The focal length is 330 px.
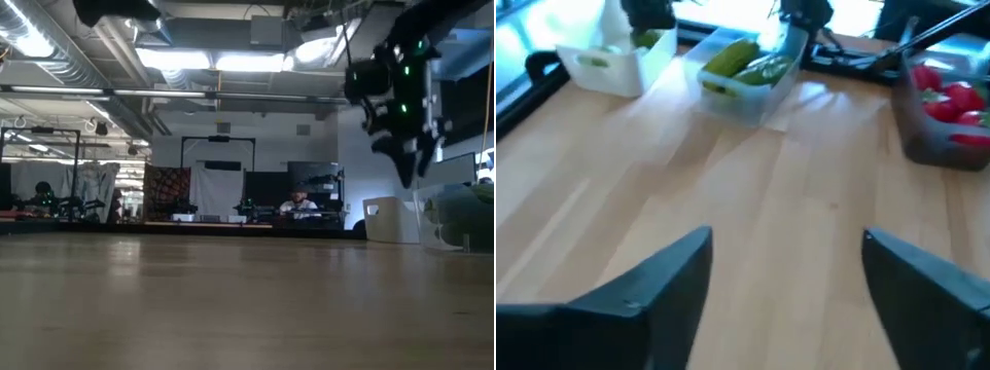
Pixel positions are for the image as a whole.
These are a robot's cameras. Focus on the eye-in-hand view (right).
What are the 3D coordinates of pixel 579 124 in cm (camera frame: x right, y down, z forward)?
(-24.4, -9.2, 50.8)

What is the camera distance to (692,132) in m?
0.505

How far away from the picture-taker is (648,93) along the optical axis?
22.19 inches

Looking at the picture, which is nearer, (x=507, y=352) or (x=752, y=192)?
(x=507, y=352)

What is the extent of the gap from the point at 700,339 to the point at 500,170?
0.347 m

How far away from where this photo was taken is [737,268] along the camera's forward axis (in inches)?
14.41

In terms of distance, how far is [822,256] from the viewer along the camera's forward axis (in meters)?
0.378

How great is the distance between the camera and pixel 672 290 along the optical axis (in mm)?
74

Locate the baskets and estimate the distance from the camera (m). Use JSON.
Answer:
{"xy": [751, 101], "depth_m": 0.468}

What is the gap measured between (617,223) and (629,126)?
173 mm

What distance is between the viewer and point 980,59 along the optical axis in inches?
21.70

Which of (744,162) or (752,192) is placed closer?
(752,192)

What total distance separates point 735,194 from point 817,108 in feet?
0.758

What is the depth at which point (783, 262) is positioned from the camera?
0.372 metres

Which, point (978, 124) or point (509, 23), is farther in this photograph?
point (509, 23)

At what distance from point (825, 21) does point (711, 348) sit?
0.542m

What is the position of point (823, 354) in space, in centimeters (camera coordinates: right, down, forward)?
(7.7, 16.2, 31.1)

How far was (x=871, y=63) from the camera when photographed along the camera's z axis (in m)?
0.590
